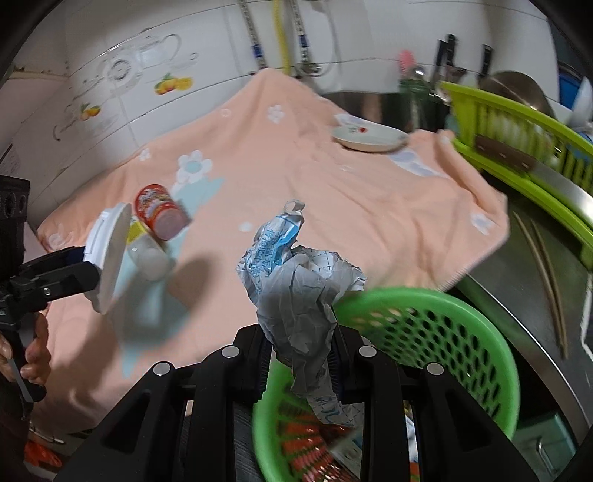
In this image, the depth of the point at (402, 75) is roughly 43.0 cm.
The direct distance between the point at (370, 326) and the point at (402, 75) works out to 62.9 cm.
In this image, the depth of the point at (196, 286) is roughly 25.2 cm.
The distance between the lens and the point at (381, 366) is 6.8 cm.
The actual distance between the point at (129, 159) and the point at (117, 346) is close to 49.2 cm.
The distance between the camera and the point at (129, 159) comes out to 44.8 cm.
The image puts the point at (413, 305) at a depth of 23.5 cm.
